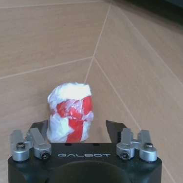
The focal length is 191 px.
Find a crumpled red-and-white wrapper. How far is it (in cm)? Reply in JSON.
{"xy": [70, 112], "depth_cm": 19.4}
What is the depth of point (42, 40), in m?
0.31
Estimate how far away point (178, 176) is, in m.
0.24
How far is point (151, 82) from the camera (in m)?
0.32
